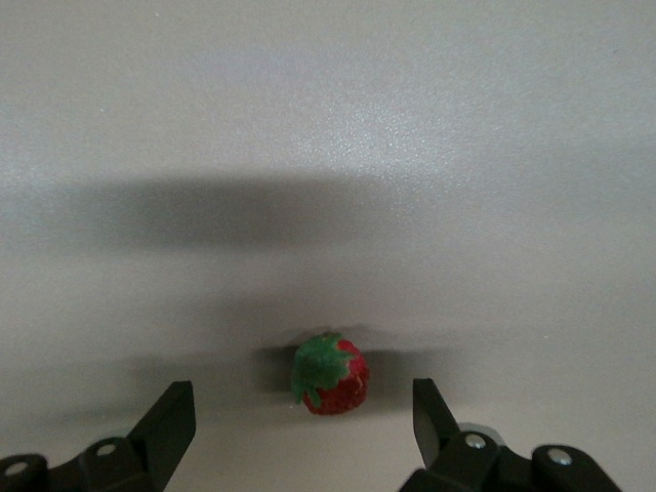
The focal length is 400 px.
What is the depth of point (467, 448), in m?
0.104
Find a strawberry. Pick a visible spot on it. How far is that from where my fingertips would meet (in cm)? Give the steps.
Where the fingertips would meet: at (304, 392), depth ≈ 16.4 cm
Strawberry: at (331, 371), depth ≈ 15.3 cm
Ahead = object depth − fingertip depth = 15.3 − 16.4 = -1.1 cm
Right of the fingertips ≈ 1.1 cm
Down from the fingertips ≈ -1.2 cm
Total distance = √(ahead² + right² + down²) = √((-1.1)² + 1.1² + (-1.2)²) = 2.0 cm
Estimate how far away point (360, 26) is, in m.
0.147
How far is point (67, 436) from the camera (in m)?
0.171
